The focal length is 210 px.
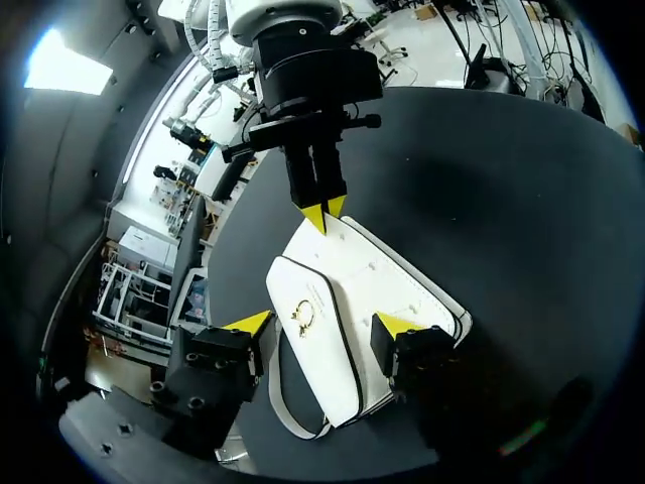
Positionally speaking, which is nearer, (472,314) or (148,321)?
(472,314)

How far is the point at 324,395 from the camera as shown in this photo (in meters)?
0.14

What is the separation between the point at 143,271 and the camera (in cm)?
300.2

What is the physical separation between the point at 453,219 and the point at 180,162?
224.66 inches

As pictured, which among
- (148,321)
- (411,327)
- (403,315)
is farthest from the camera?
(148,321)

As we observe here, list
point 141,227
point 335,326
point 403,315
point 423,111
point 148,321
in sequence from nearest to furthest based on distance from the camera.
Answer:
point 403,315
point 335,326
point 423,111
point 148,321
point 141,227

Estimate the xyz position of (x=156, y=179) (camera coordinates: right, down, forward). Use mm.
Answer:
(-4241, -1539, 4094)

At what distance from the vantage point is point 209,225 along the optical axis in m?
4.59

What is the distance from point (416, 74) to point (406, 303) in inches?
88.93

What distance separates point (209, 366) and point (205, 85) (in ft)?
5.22

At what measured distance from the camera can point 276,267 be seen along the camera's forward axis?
251 mm

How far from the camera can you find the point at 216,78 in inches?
4.46

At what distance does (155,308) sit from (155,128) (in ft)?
14.04

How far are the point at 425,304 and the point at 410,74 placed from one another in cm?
231.6

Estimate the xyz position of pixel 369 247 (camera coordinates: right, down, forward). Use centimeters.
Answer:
(3.7, 0.6, 16.5)

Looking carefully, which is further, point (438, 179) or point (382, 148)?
point (382, 148)

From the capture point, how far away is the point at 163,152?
3.90 metres

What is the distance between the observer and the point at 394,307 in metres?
0.13

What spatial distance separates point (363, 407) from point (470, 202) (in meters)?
0.20

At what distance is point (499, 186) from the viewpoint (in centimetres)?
14.4

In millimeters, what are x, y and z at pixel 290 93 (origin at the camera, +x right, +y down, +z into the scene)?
(-17, -81, 96)

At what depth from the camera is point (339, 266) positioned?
7.14 inches

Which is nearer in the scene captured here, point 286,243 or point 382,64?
point 286,243
